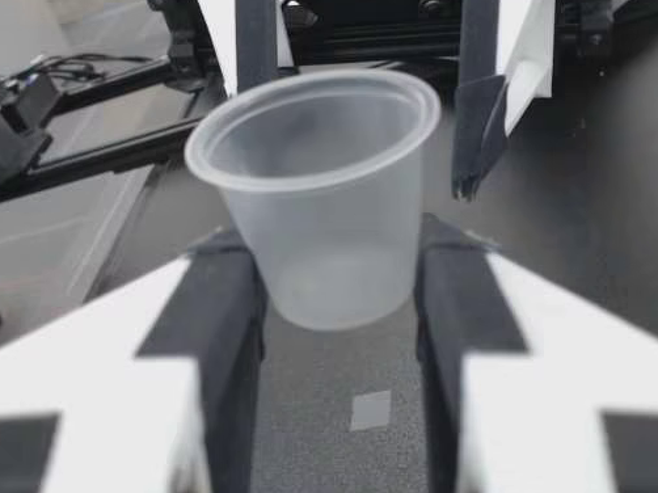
Hey, which is nearer the camera, the point at (387, 362) or the point at (604, 109)?

the point at (387, 362)

Looking at this photo, what's the depth of the point at (186, 96)?

90.0 centimeters

How far into the scene is the point at (148, 177), counting from the camera?

68.8 centimeters

Q: distance between the point at (186, 96) and the point at (387, 362)?

57.5 centimeters

how far away is the point at (306, 348) from the camera in this shot

43.1 centimeters

Quick one: depth of the point at (315, 476)?

35.9 centimeters

